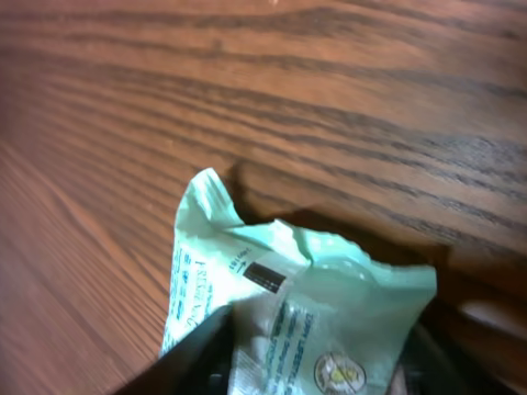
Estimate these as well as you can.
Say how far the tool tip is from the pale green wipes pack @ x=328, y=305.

14 mm

